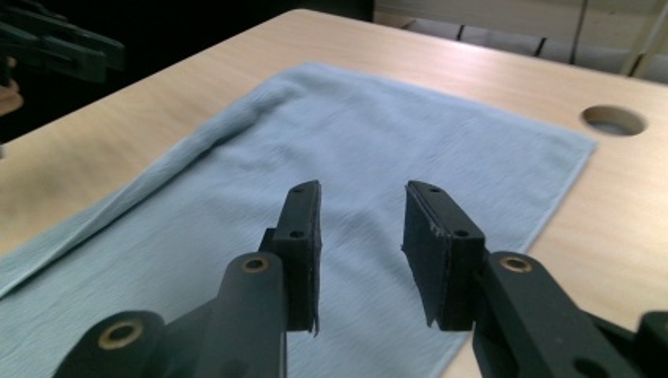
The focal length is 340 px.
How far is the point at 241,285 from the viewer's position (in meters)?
0.06

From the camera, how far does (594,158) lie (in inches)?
11.45

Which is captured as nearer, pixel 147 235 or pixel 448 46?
pixel 147 235

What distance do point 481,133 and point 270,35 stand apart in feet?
1.35

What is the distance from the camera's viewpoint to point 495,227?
25.6 cm

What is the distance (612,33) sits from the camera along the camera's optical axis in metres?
1.15

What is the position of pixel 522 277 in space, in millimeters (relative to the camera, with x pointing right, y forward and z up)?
(34, 62, -16)

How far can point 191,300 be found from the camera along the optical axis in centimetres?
24.5

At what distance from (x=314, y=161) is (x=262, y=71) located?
22.5cm

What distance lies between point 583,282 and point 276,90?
370 millimetres

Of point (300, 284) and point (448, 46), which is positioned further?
point (448, 46)

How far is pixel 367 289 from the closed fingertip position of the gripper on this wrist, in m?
0.14

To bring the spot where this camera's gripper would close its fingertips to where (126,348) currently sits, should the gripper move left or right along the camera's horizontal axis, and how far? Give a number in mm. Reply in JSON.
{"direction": "left", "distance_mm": 41}

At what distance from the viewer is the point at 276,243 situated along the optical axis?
0.08m

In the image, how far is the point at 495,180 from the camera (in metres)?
0.29

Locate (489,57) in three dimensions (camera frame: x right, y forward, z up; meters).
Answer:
(0.199, 0.435, 0.167)

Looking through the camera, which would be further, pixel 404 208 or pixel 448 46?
pixel 448 46

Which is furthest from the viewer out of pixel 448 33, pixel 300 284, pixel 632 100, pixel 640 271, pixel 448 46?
pixel 448 33

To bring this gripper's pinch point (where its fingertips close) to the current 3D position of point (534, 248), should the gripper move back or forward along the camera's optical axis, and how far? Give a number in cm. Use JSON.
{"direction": "forward", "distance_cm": 12.7}

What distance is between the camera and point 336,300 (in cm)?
22.8

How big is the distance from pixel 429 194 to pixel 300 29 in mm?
568

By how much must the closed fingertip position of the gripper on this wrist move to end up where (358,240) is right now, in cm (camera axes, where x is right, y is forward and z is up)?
(1.0, 15.1, -3.3)

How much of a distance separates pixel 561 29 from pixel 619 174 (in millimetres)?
1261

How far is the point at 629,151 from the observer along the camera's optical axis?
0.952 feet

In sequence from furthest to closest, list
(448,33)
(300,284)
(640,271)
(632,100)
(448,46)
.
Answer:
(448,33)
(448,46)
(632,100)
(640,271)
(300,284)

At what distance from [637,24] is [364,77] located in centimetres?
120.7

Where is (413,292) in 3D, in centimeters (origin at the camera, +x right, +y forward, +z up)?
(5.3, 22.6, -6.9)
